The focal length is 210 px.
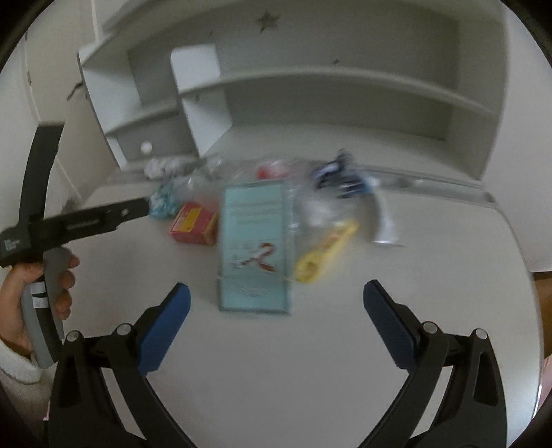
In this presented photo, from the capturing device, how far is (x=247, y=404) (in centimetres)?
10.7

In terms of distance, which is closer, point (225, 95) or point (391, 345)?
point (391, 345)

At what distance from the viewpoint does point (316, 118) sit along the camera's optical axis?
37.8cm

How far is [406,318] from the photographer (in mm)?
68

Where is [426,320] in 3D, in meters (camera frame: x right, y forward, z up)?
(0.120, 0.126, -0.075)

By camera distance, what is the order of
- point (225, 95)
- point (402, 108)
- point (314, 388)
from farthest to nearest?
point (225, 95), point (402, 108), point (314, 388)

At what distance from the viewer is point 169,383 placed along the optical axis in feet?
0.382

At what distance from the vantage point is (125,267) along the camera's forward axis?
0.201m

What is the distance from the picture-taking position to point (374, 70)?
0.273 m

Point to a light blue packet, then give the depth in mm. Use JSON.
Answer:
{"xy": [255, 244], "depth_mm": 161}

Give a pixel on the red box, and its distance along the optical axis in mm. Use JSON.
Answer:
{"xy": [193, 224], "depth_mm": 207}

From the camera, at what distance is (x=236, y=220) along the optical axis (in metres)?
0.168

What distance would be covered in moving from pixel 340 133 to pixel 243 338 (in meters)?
0.355

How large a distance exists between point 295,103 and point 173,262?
1.170 feet

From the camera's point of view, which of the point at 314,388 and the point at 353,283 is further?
the point at 353,283

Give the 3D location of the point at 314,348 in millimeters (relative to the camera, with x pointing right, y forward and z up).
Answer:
(27, 131, -86)

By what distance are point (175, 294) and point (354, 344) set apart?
0.122m

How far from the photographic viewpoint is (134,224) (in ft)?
0.815

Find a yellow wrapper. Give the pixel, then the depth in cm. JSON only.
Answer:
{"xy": [324, 251], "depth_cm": 17.3}

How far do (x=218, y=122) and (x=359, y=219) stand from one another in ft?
1.057
